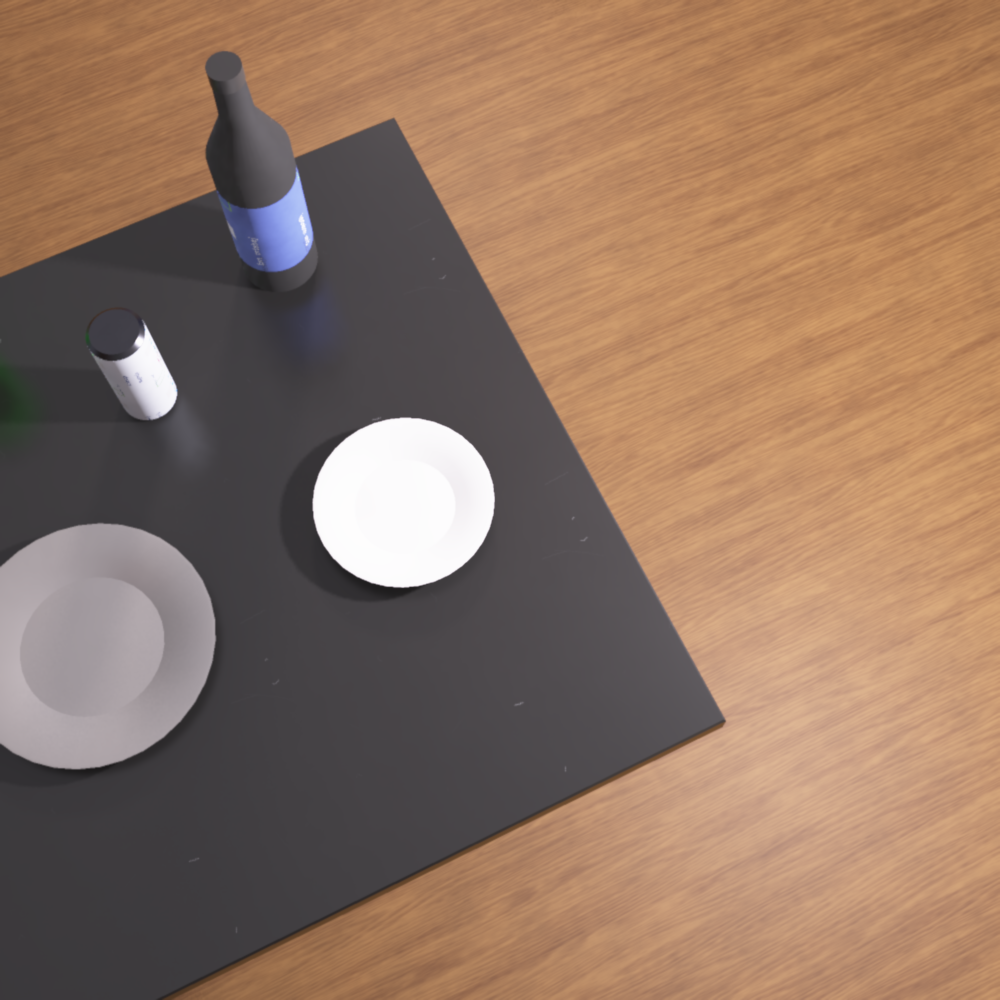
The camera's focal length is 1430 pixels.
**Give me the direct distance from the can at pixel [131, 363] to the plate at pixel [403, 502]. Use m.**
0.28 m.

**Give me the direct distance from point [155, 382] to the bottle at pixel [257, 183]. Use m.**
0.21 m.

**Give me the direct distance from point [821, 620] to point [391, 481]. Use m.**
0.88 m.

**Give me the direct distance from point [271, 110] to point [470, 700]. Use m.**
1.37 m.

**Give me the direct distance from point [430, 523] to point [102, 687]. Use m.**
0.33 m.

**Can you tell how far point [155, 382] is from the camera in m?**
1.32 m.

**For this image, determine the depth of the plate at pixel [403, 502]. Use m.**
1.34 m.

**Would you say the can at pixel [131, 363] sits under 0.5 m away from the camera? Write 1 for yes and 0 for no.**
0

